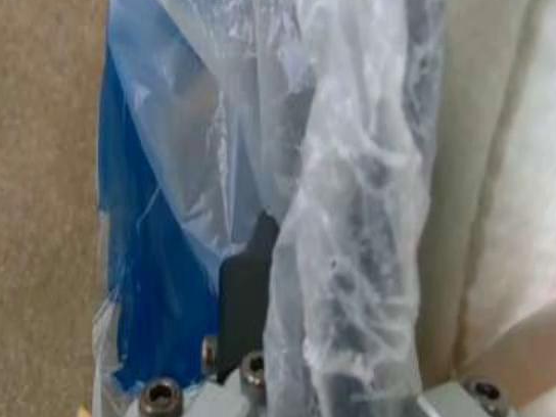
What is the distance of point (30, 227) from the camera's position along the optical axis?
0.40 m

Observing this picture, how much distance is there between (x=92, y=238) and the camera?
1.372 ft

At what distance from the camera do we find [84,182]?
0.43 m

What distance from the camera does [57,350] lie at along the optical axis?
389 millimetres

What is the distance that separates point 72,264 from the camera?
1.340ft

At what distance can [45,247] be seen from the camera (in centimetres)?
40.4

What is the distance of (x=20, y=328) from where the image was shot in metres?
0.38

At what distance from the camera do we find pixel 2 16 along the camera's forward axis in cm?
43.9
